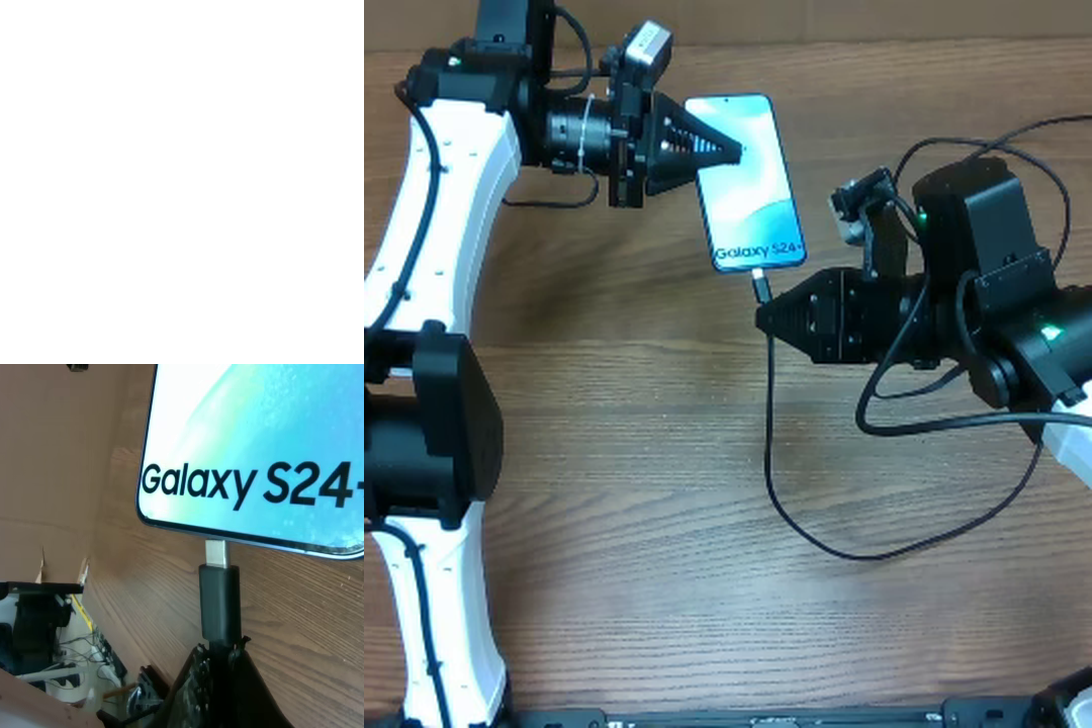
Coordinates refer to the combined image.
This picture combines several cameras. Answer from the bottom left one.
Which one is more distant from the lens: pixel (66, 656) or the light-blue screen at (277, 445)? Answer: pixel (66, 656)
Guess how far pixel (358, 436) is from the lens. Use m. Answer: about 0.059 metres
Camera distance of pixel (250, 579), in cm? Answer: about 42.0 centimetres
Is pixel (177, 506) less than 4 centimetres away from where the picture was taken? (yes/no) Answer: no
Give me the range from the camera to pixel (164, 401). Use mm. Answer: about 100 millimetres
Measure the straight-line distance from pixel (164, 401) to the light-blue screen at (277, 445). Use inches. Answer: about 1.7 inches
